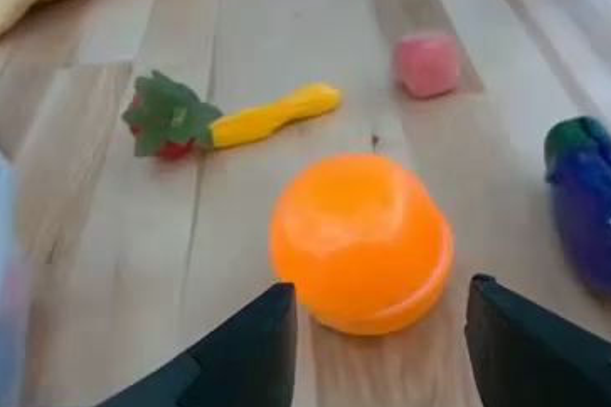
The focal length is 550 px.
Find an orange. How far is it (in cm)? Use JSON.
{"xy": [361, 234], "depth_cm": 14.4}
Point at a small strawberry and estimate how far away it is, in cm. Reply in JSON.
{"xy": [170, 118], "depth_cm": 22.5}
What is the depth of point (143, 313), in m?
0.185
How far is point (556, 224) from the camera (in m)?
0.185
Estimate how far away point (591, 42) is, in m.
0.275
